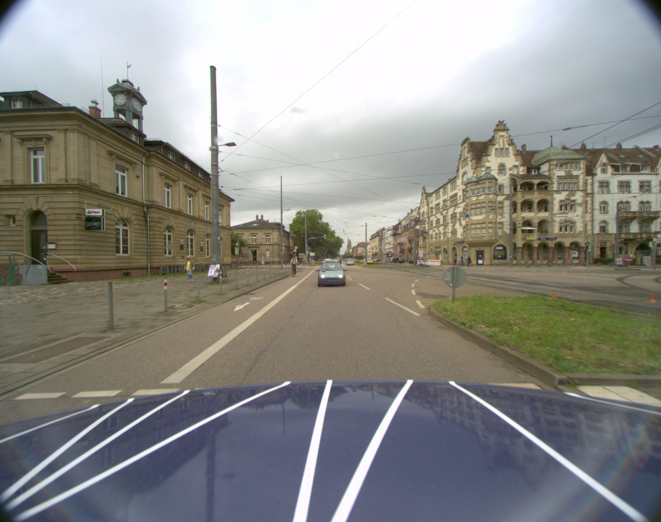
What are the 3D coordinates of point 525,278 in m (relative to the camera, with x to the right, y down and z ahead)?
(13.94, 1.30, 17.04)

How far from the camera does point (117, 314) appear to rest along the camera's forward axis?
7419mm

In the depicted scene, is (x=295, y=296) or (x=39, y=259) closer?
(x=295, y=296)

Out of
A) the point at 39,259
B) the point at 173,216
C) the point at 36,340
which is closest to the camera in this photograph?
the point at 36,340

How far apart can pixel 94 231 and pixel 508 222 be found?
5362 centimetres

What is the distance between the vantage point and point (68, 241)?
14.3 m

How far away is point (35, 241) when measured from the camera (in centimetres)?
1476

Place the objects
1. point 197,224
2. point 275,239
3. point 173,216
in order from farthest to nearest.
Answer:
1. point 275,239
2. point 197,224
3. point 173,216

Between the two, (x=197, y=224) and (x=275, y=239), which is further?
(x=275, y=239)

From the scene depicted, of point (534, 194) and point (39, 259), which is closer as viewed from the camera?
point (39, 259)

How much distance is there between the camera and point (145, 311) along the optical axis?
311 inches

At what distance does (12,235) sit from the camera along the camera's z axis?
14409mm

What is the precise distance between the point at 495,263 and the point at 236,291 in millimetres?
45272

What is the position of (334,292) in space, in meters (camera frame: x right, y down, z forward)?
(0.22, 1.60, 12.04)

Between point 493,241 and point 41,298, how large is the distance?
168 ft

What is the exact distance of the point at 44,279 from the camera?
12675mm

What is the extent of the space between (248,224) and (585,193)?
226 ft

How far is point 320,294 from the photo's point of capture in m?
11.3

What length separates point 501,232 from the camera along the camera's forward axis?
42.3 metres

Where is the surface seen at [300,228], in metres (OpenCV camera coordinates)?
(-9.06, -9.80, 71.82)

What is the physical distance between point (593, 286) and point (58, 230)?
3048 cm

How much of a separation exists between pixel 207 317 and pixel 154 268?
16405 mm

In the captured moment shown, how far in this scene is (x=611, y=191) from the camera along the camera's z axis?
41.6 metres
